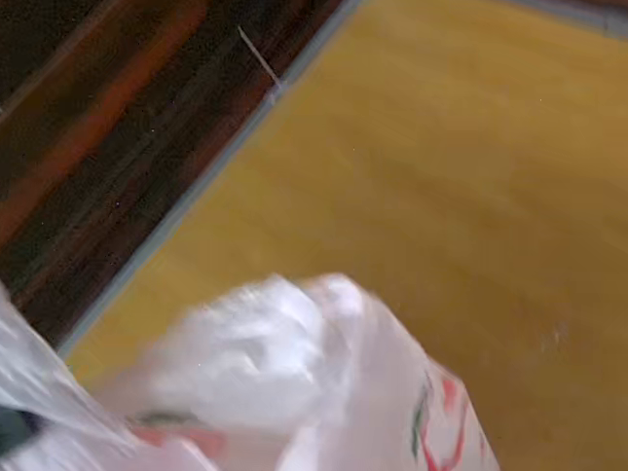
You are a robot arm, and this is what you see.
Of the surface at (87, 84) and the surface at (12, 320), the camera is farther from the surface at (87, 84).
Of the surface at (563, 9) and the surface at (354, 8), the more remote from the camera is the surface at (354, 8).
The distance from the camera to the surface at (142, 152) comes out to 84.4 cm.
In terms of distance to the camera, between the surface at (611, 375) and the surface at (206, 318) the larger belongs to the surface at (611, 375).
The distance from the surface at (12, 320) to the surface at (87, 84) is 57.3 cm.
